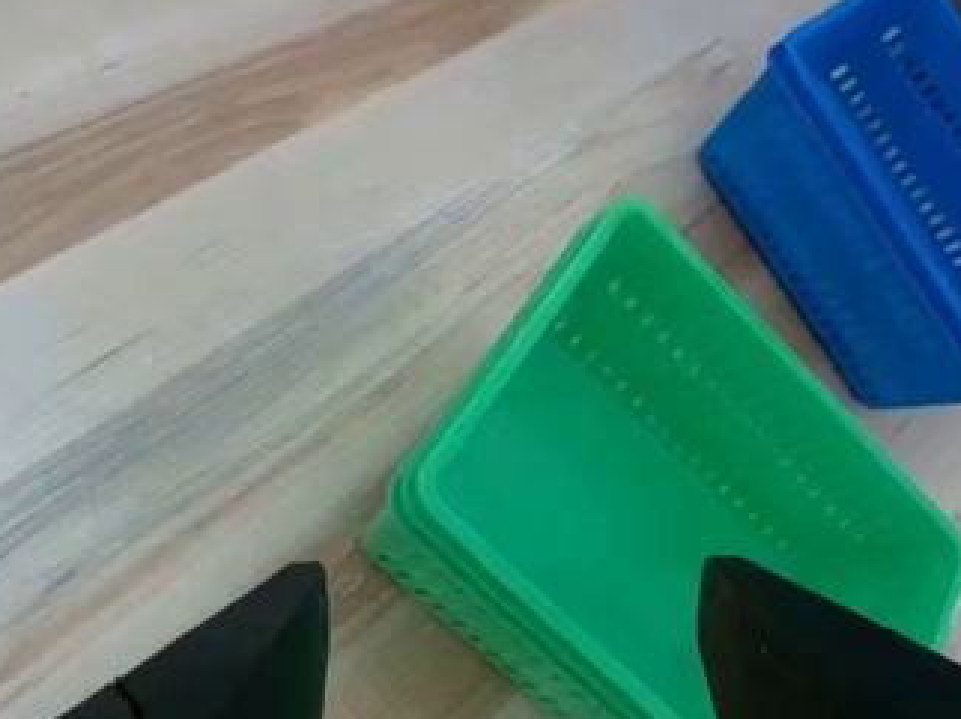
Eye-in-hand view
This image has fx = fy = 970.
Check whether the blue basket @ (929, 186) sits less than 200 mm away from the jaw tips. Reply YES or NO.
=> NO.
